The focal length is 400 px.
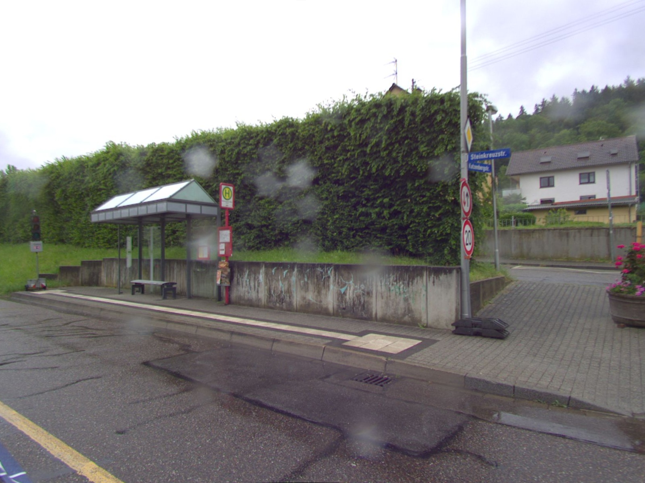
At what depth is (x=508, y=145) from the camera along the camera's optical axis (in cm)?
665

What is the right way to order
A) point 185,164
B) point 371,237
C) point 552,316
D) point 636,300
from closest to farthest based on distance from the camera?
point 636,300
point 552,316
point 371,237
point 185,164

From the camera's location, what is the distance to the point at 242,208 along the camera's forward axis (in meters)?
13.0

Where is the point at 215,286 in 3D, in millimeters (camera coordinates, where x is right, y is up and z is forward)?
(-3038, -1238, 11224)

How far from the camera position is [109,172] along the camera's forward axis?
16.9 m

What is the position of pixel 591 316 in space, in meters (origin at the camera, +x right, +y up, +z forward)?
(4.55, -1.24, 7.05)

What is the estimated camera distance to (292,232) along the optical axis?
1194cm

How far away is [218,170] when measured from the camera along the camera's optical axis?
1341cm

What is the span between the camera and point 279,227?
12.1 m

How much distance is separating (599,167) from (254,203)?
2049 inches

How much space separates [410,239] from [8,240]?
27.9 meters

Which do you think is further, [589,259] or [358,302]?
[589,259]

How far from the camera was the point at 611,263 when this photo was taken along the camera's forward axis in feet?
45.5

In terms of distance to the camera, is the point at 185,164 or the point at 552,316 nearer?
the point at 552,316

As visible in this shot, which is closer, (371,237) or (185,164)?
(371,237)

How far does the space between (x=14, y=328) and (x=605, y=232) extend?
58.3 feet

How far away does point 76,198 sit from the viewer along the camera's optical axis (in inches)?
727

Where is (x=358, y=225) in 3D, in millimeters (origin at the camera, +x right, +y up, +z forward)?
(933, 409, 10391)

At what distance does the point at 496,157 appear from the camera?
6.78 m

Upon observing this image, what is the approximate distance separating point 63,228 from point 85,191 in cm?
371

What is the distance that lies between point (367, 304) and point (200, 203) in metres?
5.17

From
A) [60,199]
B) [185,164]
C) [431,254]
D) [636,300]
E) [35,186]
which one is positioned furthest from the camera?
[35,186]

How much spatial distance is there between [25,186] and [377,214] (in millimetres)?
21853
